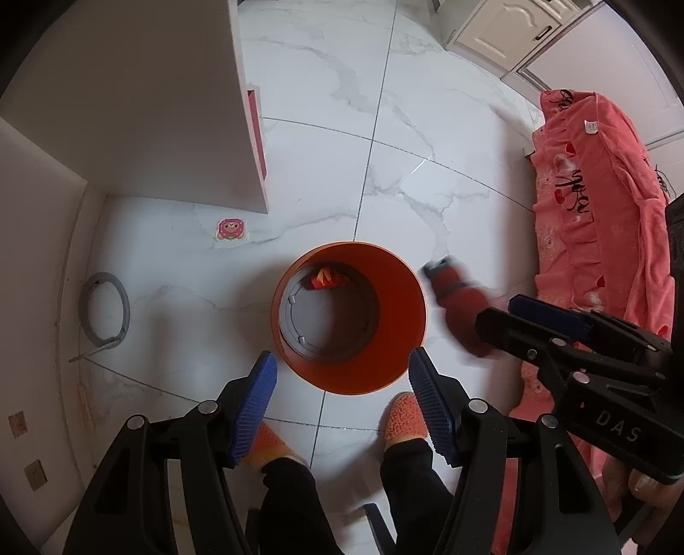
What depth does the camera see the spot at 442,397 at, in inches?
roughly 3.3 inches

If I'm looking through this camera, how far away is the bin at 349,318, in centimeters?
roughly 58.7 centimeters

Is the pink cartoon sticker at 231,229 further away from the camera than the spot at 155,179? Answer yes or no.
yes

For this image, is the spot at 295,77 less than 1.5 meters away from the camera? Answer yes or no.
yes

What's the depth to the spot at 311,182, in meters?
roughly 0.618 meters

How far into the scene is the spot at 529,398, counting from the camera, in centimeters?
roughly 60.0 centimeters

